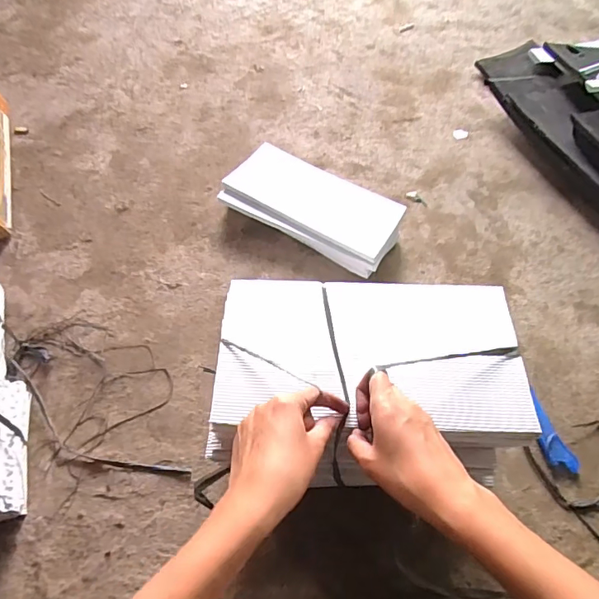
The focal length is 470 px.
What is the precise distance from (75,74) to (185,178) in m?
0.439

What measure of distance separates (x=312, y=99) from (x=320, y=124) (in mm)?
85

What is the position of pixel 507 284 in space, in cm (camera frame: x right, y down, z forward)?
(32.4, -2.4, 72.8)

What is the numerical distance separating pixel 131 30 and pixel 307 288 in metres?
0.997

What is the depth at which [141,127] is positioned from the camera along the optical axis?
927 millimetres

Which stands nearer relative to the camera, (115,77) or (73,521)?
(73,521)

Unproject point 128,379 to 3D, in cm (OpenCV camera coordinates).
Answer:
(-23.3, 11.0, 63.5)

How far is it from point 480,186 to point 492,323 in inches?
18.39

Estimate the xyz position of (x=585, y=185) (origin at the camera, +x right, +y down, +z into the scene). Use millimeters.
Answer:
(494, -197, 805)

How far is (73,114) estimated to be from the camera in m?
0.958

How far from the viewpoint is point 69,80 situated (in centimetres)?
101.7

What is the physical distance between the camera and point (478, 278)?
29.01 inches

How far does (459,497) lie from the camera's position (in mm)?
305

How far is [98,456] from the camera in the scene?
0.583 m

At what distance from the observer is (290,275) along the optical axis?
0.736m

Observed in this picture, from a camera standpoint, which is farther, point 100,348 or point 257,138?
point 257,138

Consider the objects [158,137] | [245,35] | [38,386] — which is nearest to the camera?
[38,386]

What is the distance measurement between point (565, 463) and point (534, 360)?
0.138 meters

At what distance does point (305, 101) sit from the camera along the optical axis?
3.229 feet

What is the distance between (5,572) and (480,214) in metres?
0.836

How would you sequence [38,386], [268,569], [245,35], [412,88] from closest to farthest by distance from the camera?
[268,569] → [38,386] → [412,88] → [245,35]

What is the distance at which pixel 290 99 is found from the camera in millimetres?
985

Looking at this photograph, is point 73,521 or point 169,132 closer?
point 73,521
